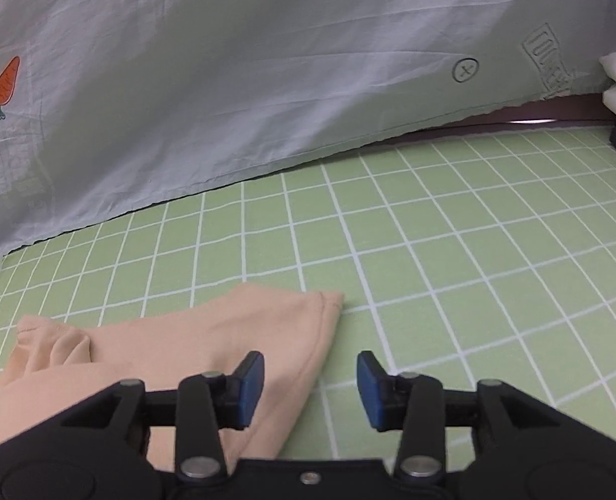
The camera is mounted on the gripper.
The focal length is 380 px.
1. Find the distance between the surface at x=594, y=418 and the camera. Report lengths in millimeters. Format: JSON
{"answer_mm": 138}
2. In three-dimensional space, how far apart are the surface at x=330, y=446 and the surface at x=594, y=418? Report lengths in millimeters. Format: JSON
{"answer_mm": 140}
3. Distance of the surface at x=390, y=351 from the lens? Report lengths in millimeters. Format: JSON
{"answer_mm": 195}
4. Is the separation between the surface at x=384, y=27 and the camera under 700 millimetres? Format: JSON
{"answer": true}
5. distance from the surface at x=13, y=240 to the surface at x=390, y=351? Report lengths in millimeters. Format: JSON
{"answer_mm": 431}
